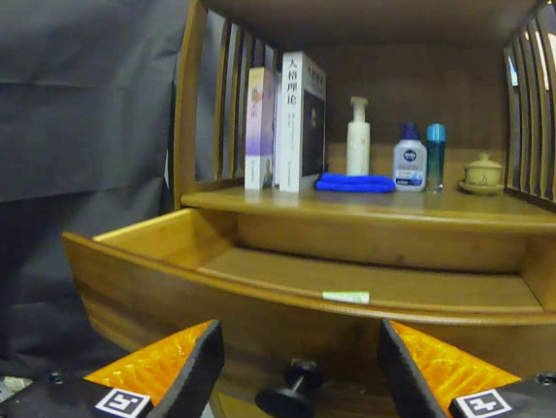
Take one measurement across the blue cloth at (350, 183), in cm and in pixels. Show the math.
Real size ~ 13.4 cm
Edges: (316, 181), (395, 186)
Size in pixels = sqrt((395 - 316)**2 + (186 - 181)**2) = 79 px
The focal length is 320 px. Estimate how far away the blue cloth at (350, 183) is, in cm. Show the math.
Depth = focal length * real size / size in pixels = 320 * 13.4 / 79 = 54.3 cm
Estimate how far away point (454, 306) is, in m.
0.331
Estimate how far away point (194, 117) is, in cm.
44.3
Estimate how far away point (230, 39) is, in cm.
50.6
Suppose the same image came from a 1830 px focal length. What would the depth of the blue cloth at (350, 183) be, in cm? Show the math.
Depth = focal length * real size / size in pixels = 1830 * 13.4 / 79 = 310.4 cm
